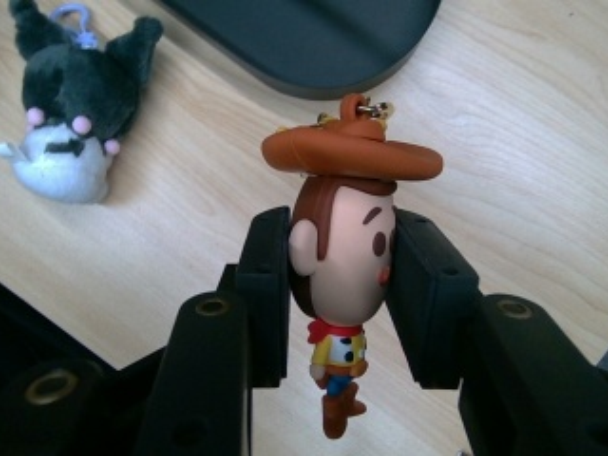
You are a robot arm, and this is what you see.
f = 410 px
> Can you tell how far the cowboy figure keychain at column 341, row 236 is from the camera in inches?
Roughly 3.5 inches.
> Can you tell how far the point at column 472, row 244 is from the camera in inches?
11.2 inches.
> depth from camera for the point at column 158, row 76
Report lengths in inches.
It's 11.5 inches away.
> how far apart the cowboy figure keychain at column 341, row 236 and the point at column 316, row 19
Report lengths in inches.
Roughly 9.5 inches in a straight line.
